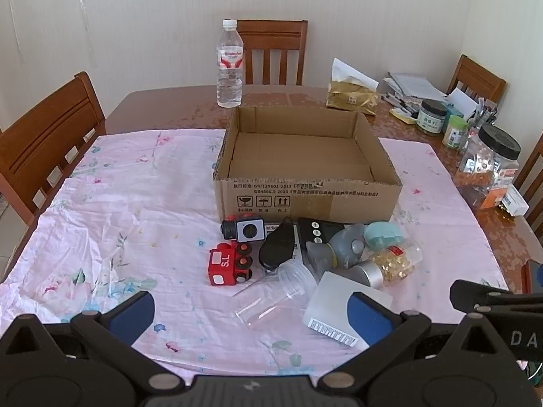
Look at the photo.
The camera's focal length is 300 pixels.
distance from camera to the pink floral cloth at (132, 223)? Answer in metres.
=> roughly 0.414 m
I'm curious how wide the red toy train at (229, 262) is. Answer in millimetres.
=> roughly 50 mm
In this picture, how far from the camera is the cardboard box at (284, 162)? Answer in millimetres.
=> roughly 501 mm
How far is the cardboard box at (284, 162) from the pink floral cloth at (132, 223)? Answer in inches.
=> roughly 10.7 in
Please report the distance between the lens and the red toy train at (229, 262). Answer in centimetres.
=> roughly 33.9 cm
